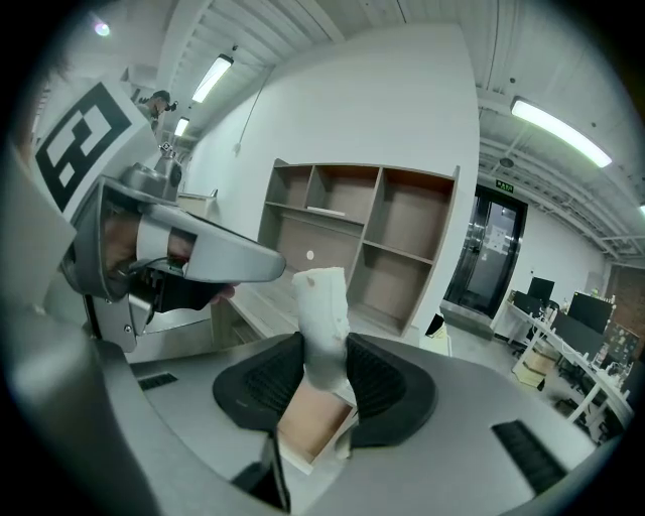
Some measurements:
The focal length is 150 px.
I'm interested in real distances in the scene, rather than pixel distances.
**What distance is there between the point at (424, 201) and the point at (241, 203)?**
Around 1336 mm.

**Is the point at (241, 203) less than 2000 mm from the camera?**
yes

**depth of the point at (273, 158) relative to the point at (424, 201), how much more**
by 445 mm

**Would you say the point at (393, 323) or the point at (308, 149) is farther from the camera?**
It's the point at (308, 149).

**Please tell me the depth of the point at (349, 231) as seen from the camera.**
About 677 mm from the camera.

